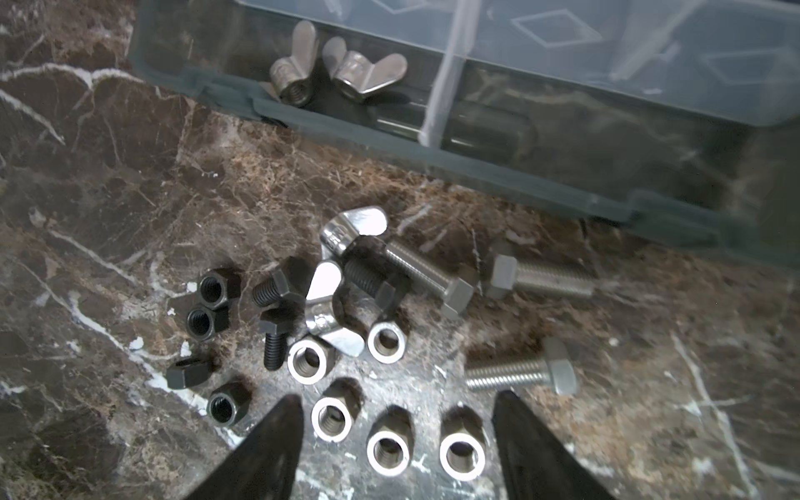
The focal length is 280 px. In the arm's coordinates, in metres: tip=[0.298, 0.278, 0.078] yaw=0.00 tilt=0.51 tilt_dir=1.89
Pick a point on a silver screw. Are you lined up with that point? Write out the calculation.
Silver screw: at (519, 374)
Going straight down, the gripper lands at: (420, 345)
Offset right in the image ≈ 0.050 m
Offset up in the image ≈ -0.006 m
Image right, in the arm's axes = (cos(yaw), sin(yaw)) = (cos(0.00), sin(0.00)) = (1.000, 0.000)
Image up, in the arm's axes = (-sin(yaw), cos(yaw)) = (0.000, 1.000)
Move = offset right × image right + offset up × image up = 0.050 × (1.000, 0.000) + (-0.006) × (0.000, 1.000) = (0.050, -0.006) m
Target = tip + move = (0.298, 0.278) + (0.050, -0.006) = (0.348, 0.272) m
Distance to move = √(0.050² + (-0.006)²) = 0.050 m
Lined up (within 0.02 m)? 0.050 ≥ 0.02, so no
